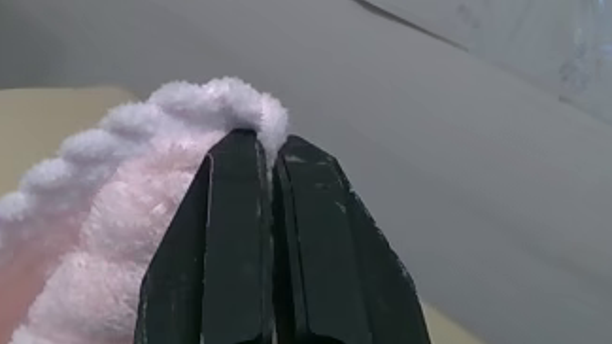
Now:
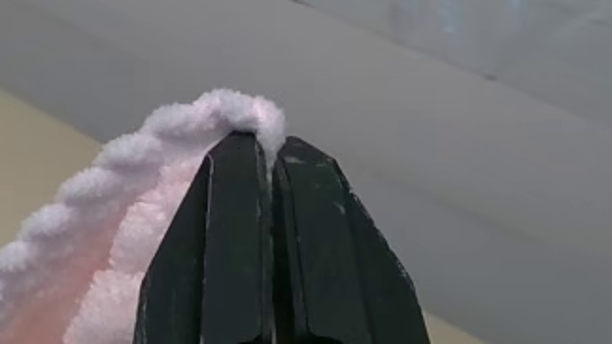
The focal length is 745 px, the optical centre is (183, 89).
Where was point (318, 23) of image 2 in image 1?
[476, 70]
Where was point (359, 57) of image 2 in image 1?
[518, 111]
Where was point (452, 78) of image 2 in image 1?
out of view
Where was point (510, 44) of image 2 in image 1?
out of view
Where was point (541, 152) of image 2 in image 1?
out of view
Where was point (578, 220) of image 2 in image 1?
out of view
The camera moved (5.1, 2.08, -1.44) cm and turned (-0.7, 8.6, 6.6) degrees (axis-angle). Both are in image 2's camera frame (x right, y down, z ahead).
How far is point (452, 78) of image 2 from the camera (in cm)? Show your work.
Same point in image 1: out of view, so can't triangulate
Depth by eye ≈ 115.4 cm
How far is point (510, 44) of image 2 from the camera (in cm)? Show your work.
Same point in image 1: out of view, so can't triangulate
Depth by eye ≈ 111.2 cm
